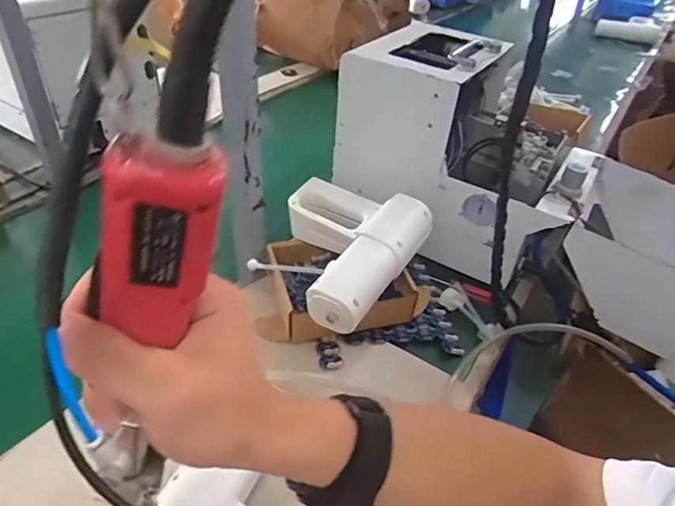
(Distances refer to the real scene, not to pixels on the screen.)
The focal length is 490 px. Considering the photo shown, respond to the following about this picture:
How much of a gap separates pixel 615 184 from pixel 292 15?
0.89 metres

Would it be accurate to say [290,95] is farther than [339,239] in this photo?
Yes

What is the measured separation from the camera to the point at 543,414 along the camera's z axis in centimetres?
83.4

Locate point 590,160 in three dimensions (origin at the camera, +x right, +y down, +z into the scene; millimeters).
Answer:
(391, -143, 762)

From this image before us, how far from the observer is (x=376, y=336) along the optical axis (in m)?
0.63

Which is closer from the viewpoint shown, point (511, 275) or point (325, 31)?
point (511, 275)

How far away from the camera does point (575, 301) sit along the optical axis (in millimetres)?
721

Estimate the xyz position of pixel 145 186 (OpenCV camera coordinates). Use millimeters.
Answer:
(-62, -21, 160)

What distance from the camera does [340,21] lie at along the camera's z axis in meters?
1.29

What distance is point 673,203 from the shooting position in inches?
29.61

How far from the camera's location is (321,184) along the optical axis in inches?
27.26

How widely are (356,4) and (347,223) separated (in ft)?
2.93

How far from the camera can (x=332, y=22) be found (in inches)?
50.66

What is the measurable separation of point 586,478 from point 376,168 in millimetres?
502

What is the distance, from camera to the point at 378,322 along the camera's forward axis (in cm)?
63.1

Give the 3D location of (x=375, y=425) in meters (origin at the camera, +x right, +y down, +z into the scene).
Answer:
(0.021, 0.097, 0.278)

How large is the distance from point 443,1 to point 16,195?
200.9cm

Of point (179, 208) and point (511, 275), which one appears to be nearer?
point (179, 208)

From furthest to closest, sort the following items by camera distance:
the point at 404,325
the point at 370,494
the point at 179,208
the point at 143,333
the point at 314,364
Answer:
the point at 404,325
the point at 314,364
the point at 370,494
the point at 143,333
the point at 179,208

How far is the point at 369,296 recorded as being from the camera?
1.776 feet

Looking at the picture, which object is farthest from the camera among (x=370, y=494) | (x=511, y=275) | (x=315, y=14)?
(x=315, y=14)

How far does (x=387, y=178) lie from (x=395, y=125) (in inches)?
3.32
